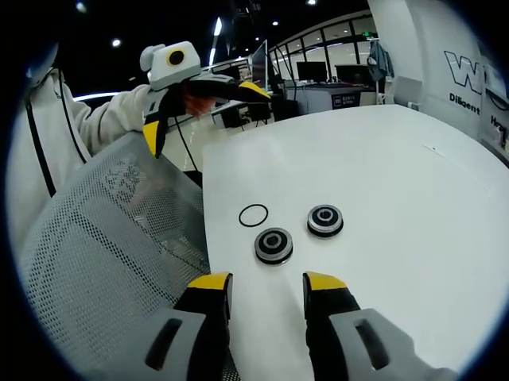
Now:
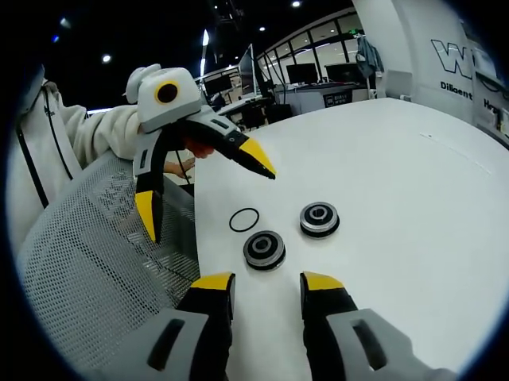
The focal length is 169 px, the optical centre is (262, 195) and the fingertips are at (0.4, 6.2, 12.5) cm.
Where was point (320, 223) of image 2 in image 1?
[326, 224]
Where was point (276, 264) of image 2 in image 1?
[284, 260]
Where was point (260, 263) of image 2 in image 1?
[270, 257]
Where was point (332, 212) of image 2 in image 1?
[337, 215]
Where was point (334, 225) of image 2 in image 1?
[338, 227]
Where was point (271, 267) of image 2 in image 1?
[280, 262]
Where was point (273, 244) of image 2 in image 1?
[283, 241]
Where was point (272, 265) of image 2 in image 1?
[281, 260]
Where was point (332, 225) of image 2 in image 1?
[337, 227]
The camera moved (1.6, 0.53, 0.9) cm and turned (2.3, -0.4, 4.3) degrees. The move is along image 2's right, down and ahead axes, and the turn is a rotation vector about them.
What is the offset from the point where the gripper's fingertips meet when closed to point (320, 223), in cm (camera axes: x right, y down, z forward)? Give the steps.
Match in image 1: (326, 224)
Lens distortion: too large to triangulate
Depth by eye ≈ 16.4 cm
Right of the camera ≈ 6.0 cm
Down from the camera ≈ 2.9 cm
From the fingertips = (right, down, depth) − fingertips = (6.0, 2.9, 16.4) − (0.4, 6.2, 12.5) = (5.6, -3.3, 3.9) cm
Between the fingers? no
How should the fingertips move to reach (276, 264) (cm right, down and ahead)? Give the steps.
Match in image 1: (284, 260)
Lens distortion: small
Without the rotation = (284, 260) rotated by (-2.3, 0.4, -4.3) degrees = (291, 266)
Parallax in x = 291 − 276 = 15 px
Pixels from centre = 291 − 262 = 29 px
Depth = (focal length × move right − pixels from centre × move ahead) ÷ parallax = (169 × 1.6 − 29 × 0.9) ÷ 15 = (270.4 − 26.1) ÷ 15 = 244.3 ÷ 15 = 16.3 cm
Right of the camera ≈ 1.4 cm
Down from the camera ≈ 7.2 cm
From the fingertips = (right, down, depth) − fingertips = (1.4, 7.2, 16.3) − (0.4, 6.2, 12.5) = (1.0, 1.0, 3.8) cm
Between the fingers? no
